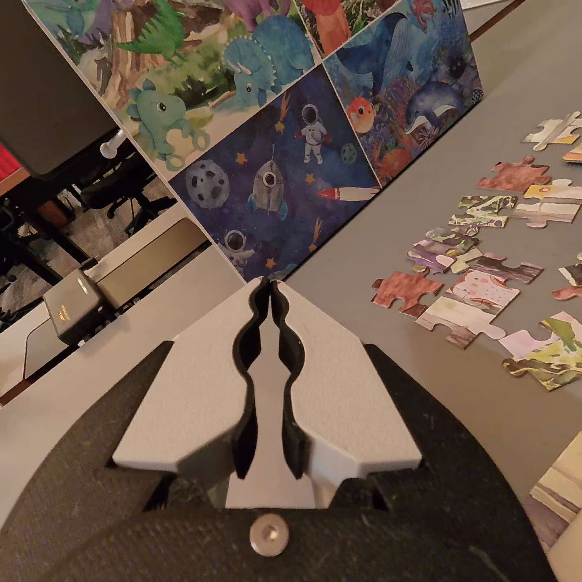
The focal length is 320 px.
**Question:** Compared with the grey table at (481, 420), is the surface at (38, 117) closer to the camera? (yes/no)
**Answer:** No

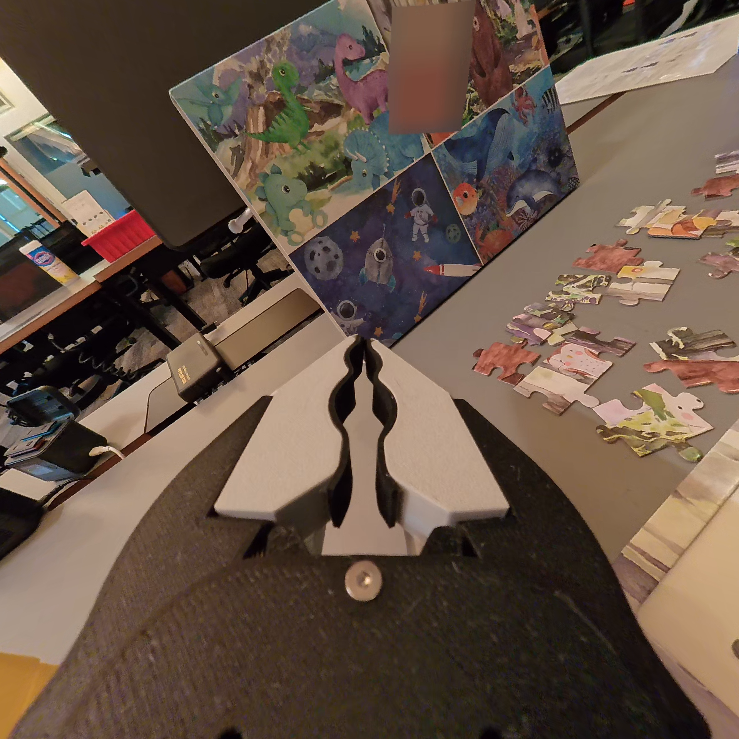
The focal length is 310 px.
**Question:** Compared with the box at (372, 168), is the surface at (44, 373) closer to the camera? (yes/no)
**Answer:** No

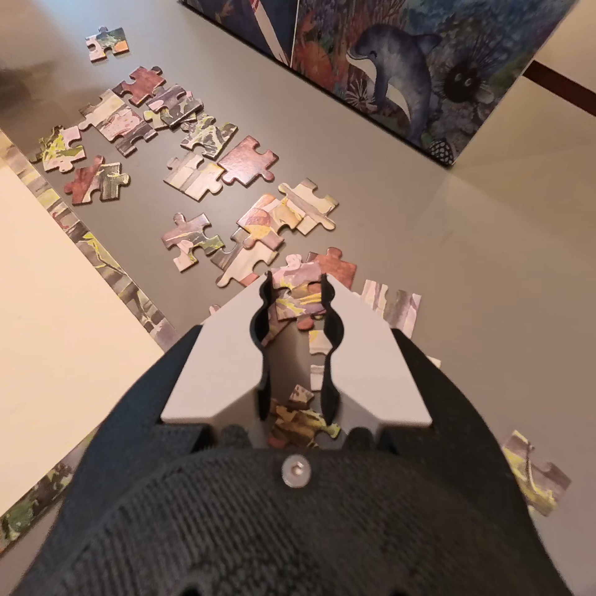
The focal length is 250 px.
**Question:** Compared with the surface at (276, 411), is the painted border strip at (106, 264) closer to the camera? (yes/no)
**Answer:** No

